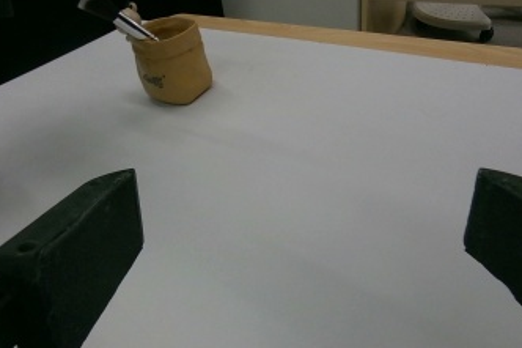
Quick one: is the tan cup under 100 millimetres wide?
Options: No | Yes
Yes
